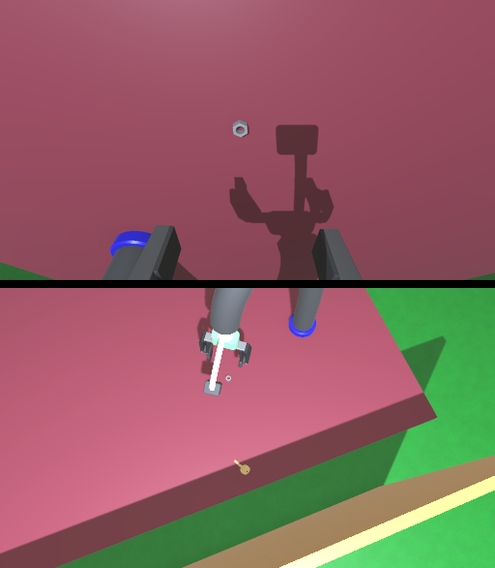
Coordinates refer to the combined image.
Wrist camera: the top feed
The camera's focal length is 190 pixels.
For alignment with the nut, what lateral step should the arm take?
1.0 cm to the left

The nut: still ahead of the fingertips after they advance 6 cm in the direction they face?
yes

